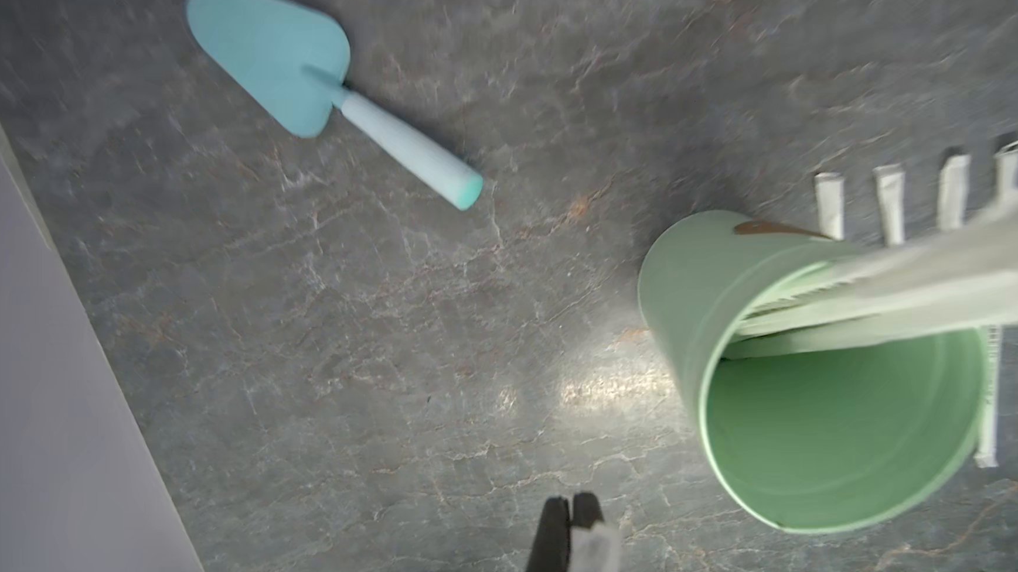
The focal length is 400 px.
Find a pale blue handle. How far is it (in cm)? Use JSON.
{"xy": [401, 140], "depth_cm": 25.5}
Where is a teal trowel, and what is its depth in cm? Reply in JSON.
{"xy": [279, 45], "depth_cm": 25.9}
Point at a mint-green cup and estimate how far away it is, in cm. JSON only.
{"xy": [834, 435], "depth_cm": 19.0}
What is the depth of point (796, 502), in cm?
17.0
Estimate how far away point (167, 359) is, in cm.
33.6
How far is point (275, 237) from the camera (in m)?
0.30
